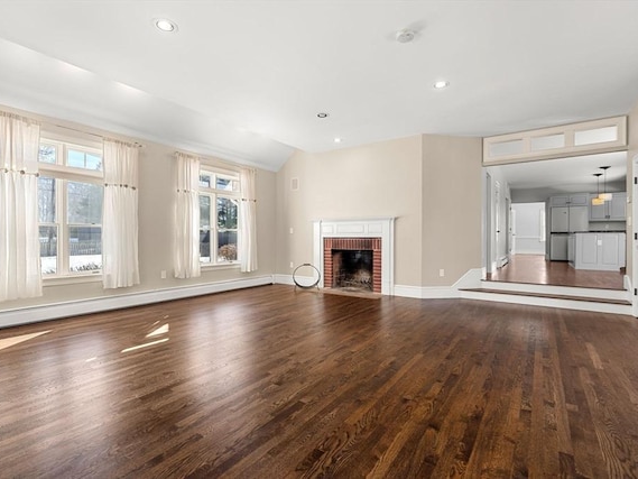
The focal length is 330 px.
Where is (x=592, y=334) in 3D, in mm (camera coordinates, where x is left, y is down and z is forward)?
(-3119, 1091, 3911)

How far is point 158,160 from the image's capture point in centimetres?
571

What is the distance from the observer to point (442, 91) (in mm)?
4235

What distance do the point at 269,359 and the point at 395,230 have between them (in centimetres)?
409

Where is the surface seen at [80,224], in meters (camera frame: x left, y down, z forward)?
(3.56, -0.22, 4.78)

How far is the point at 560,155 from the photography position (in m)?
5.55

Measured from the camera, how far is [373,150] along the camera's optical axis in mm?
6628

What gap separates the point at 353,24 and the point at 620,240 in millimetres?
9093

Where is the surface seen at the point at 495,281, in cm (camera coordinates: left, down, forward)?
(-320, 76, 618)

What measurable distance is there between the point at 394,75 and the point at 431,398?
10.9 ft

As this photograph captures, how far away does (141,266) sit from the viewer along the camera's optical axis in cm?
544

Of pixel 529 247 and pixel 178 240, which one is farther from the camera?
pixel 529 247

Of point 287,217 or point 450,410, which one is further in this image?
point 287,217

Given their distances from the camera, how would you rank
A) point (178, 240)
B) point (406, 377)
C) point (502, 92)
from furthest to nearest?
point (178, 240), point (502, 92), point (406, 377)

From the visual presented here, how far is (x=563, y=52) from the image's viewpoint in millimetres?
3375

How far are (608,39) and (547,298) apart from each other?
12.0 feet

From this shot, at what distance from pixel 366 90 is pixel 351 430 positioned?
3.77 metres

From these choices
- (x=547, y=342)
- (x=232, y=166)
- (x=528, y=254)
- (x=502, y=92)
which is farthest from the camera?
(x=528, y=254)

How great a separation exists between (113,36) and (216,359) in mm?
3108

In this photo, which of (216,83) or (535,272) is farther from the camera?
(535,272)

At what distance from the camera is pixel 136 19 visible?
273 centimetres

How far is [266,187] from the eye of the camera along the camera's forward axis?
796cm

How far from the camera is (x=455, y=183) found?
20.1 ft
